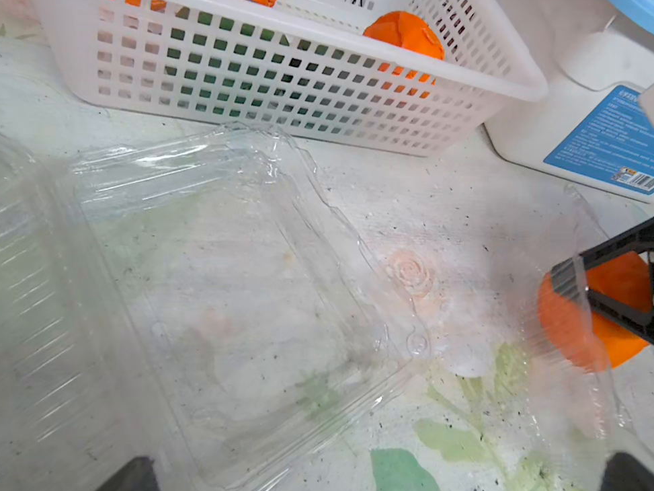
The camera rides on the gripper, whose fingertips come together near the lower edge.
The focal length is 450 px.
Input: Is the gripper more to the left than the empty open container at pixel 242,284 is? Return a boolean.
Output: False
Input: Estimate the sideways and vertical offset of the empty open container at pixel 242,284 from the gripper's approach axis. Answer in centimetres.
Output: Left: 7.9 cm and down: 5.0 cm
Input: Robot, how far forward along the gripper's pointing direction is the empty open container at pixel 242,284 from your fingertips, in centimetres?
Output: ~14.6 cm
